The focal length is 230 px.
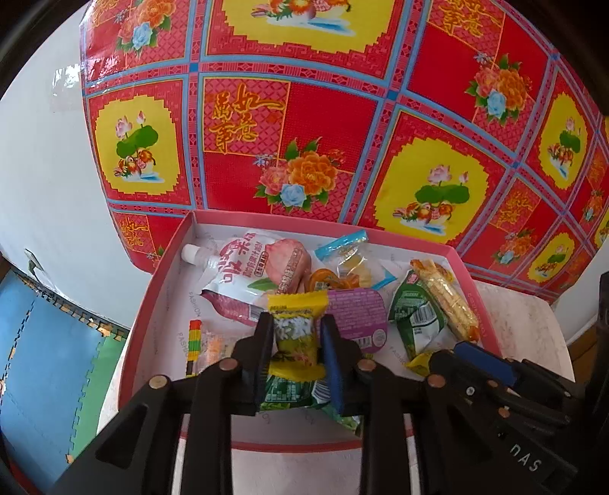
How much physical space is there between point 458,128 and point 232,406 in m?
0.229

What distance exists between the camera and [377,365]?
0.077 meters

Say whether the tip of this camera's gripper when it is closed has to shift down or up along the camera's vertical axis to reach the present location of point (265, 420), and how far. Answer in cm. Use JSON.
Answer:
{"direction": "down", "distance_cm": 6.4}

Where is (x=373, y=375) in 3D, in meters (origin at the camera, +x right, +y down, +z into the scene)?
(0.028, 0.041, 0.071)

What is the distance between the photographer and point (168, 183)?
0.643ft

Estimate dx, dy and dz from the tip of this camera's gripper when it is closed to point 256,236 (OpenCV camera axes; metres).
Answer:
(-0.030, -0.053, 0.049)

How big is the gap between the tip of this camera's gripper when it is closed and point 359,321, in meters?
0.048

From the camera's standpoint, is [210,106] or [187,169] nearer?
[210,106]

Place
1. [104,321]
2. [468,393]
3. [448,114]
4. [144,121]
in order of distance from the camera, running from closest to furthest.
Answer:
[468,393] < [448,114] < [144,121] < [104,321]

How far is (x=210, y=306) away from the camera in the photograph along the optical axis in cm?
16.3

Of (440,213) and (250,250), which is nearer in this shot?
(250,250)

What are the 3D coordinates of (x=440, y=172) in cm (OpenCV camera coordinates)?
(12.8, -7.6, 16.5)

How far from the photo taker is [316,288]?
0.173 m

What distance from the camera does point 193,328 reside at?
14.1cm

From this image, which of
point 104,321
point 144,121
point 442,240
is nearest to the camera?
point 144,121

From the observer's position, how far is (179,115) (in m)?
0.146

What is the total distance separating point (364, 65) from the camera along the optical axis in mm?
113

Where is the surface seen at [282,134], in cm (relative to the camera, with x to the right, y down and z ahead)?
(-0.9, -9.6, 15.9)

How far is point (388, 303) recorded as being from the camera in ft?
0.632

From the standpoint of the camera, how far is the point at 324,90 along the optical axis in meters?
0.132

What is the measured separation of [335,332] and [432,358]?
0.074 meters

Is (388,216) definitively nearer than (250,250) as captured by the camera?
No

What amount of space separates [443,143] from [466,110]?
3.8cm

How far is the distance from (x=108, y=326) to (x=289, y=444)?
85.5 cm

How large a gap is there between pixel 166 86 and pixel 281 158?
11.9cm

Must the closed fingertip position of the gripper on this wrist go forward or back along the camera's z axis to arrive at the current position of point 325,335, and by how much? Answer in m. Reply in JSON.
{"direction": "back", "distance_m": 0.029}

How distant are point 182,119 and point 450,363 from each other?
0.841 ft
